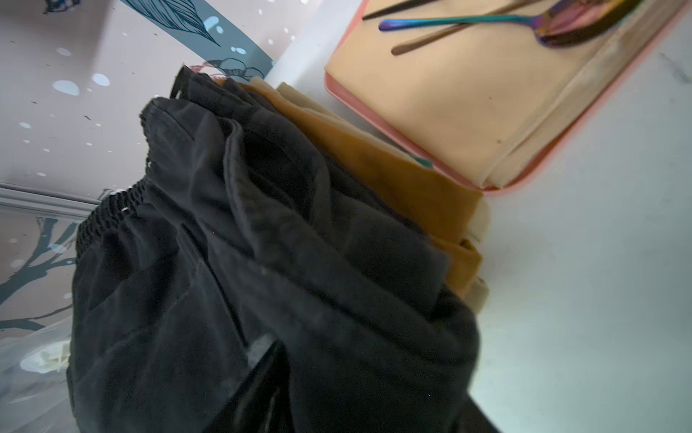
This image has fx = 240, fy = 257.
depth of the spot at (627, 155) ... 14 cm
camera proximity the spot at (192, 284) vs the spot at (290, 43) ... the spot at (192, 284)
distance camera to the spot at (183, 222) ... 16 cm
the spot at (542, 154) distance from lens ... 15 cm
the spot at (466, 376) camera depth ... 7 cm
